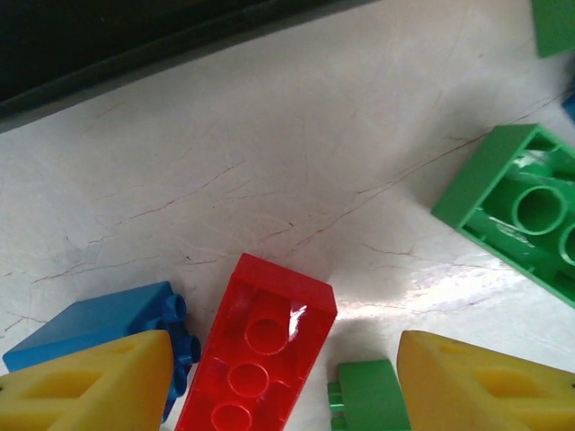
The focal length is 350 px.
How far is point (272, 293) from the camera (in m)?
0.101
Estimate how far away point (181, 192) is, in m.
0.116
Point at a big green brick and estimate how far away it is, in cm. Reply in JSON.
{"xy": [526, 211], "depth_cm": 9.6}
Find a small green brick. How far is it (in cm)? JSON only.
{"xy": [364, 399], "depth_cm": 10.9}
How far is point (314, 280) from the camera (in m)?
0.118
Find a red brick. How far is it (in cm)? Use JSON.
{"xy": [261, 360], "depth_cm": 10.6}
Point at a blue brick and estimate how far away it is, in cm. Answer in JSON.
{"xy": [100, 324], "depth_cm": 10.1}
